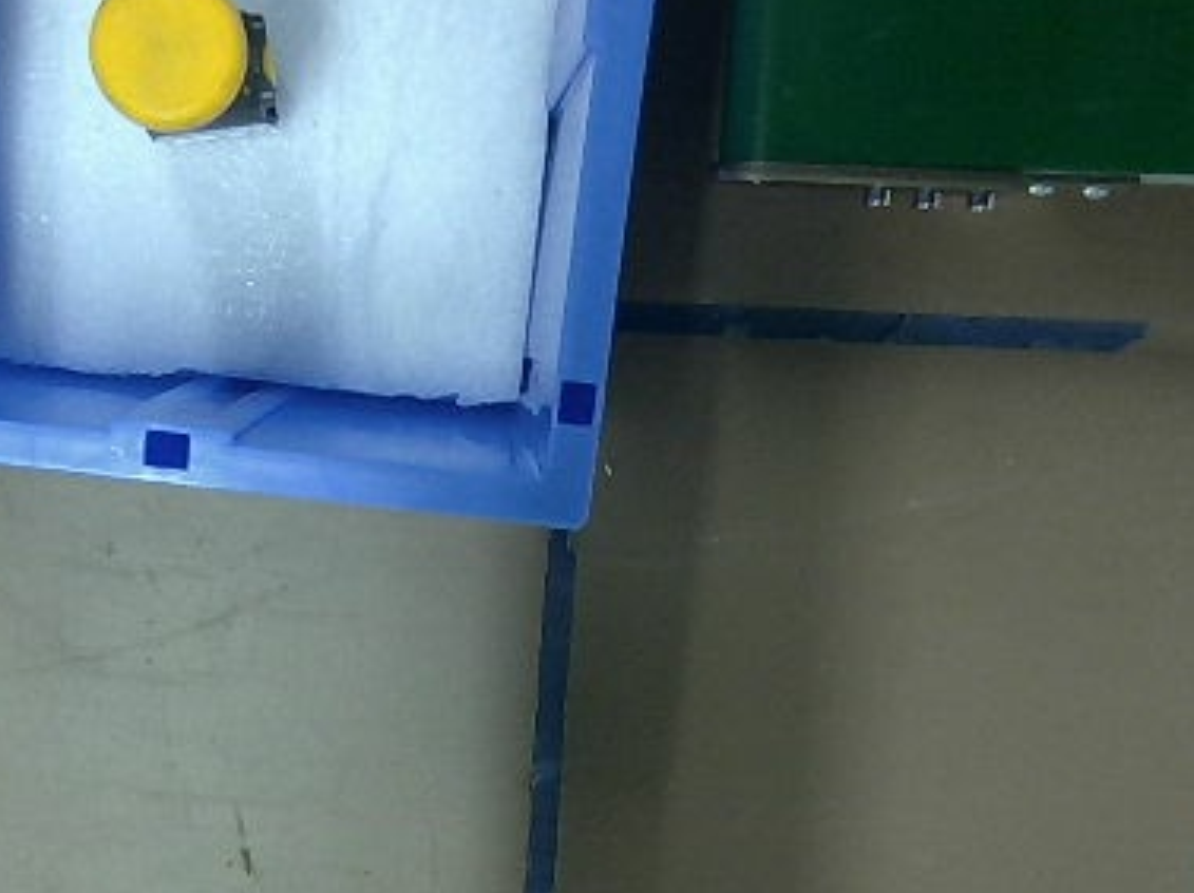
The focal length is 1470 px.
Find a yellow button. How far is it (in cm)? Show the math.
Pixel: (166, 30)
Opposite edges: (90, 50), (245, 50)
Apparent span = 245 − 90 = 155 px
True span ≈ 3.8 cm
Distance from the camera = focal length × true span / apparent span = 1470 × 3.8 / 155 = 36.0 cm
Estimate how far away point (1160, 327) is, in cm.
47.5
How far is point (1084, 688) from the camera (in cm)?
49.8
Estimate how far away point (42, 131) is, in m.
0.436
